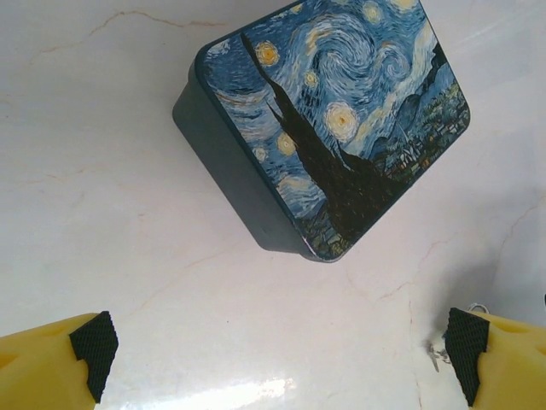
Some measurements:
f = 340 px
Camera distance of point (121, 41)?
Approx. 0.211 metres.
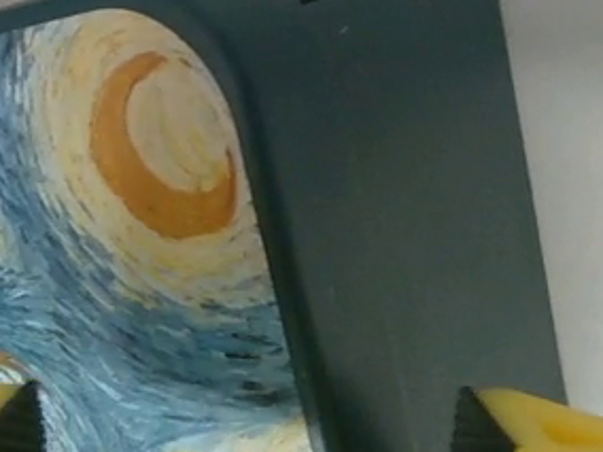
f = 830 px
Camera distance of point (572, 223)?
Approx. 0.146 metres.
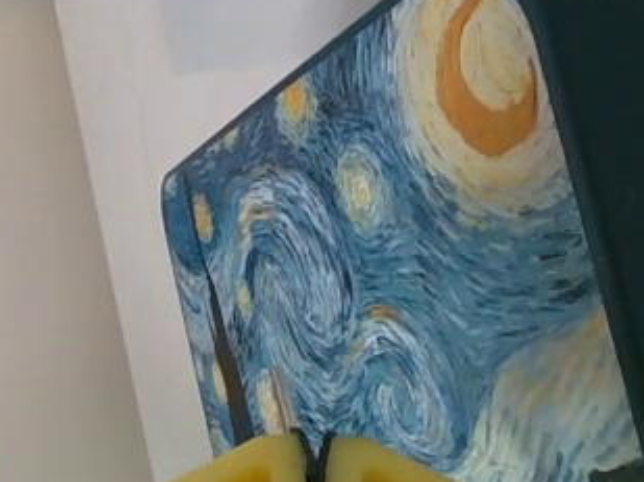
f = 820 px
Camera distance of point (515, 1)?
Approx. 0.092 metres.
